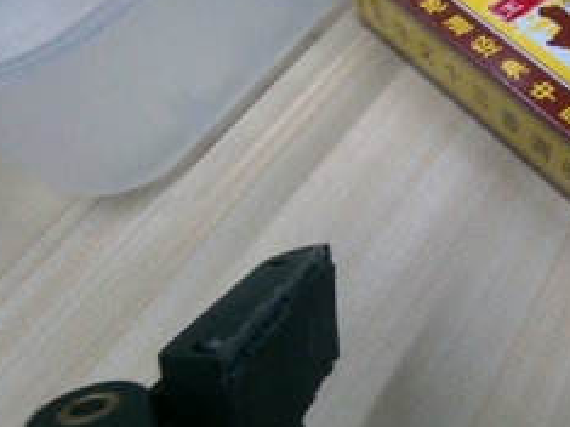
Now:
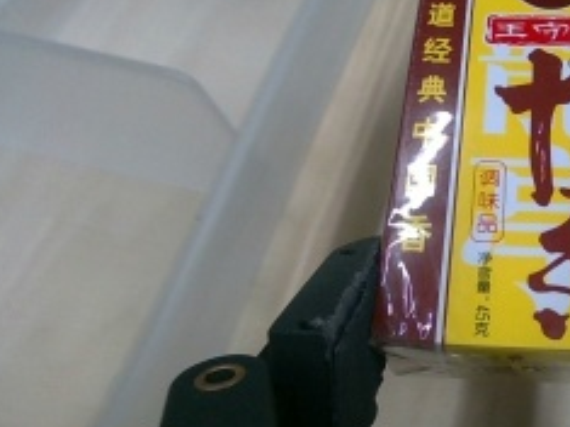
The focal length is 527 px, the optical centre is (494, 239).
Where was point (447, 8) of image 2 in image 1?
moved
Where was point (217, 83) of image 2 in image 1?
out of view
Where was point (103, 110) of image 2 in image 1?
out of view
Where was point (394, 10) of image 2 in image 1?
out of view
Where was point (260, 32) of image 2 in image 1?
out of view
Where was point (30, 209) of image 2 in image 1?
out of view
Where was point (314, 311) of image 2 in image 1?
on the gripper
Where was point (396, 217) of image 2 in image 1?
moved
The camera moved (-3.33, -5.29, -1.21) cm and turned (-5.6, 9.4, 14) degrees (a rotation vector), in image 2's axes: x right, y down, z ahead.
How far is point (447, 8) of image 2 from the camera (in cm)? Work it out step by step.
Match in image 1: it moved, so can't triangulate
Depth ≈ 10.5 cm
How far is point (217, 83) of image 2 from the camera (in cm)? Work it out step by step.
Match in image 1: out of view, so can't triangulate
Depth ≈ 18.1 cm
